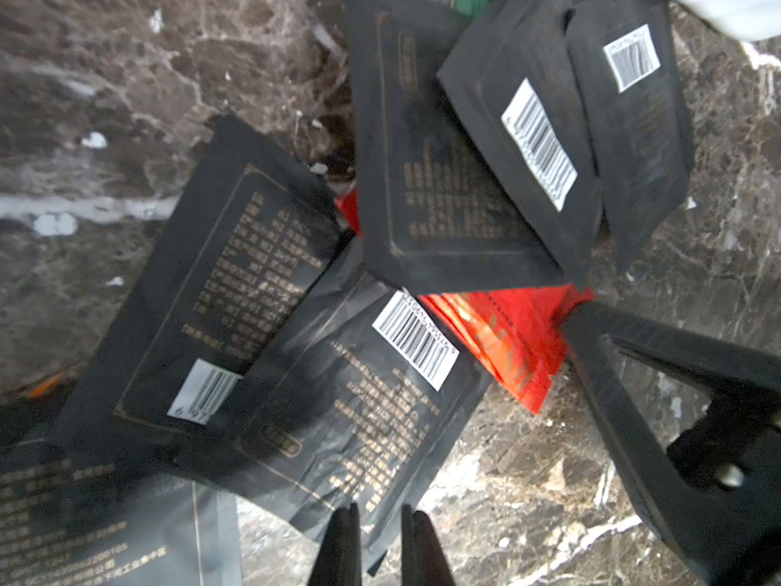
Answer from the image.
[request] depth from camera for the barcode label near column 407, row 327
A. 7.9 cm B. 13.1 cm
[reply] B. 13.1 cm
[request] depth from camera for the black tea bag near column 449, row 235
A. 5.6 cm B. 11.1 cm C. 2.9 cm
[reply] B. 11.1 cm
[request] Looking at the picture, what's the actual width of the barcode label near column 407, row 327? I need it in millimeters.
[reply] 16 mm
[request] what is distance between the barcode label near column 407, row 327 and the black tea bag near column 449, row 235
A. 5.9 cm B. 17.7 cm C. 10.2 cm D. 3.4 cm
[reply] D. 3.4 cm
